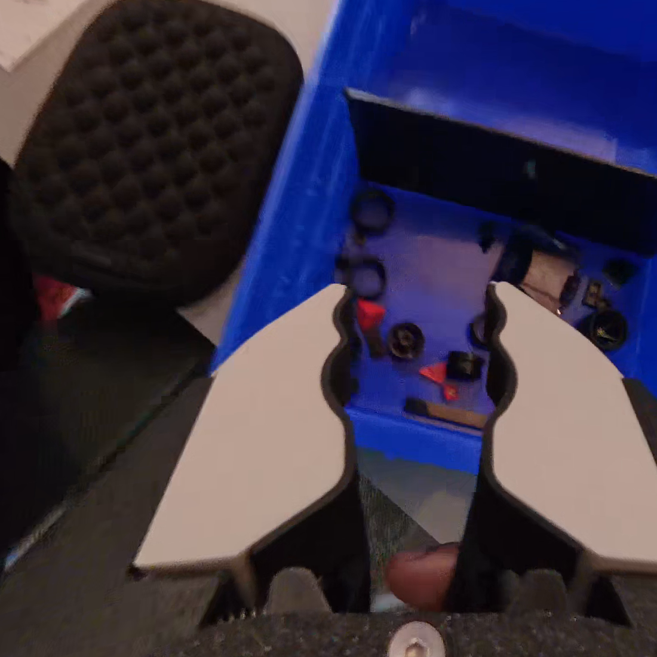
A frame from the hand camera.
what depth is the surface at 395,364 at
26.8 cm
Checking: how far is the surface at 98,45 from the surface at 310,304?
26.3 cm
How far away does the surface at 278,142 sit from the point where this was shot?
28.5 cm
The surface at 310,304 — depth?
11.8 cm
Estimate how far the surface at 528,284 lies from the surface at 591,68 in the physical scene.
15.7 cm
Depth to the surface at 591,68, please.
28.5 cm
What is the distance between the camera and the surface at 383,261?
27.8 cm
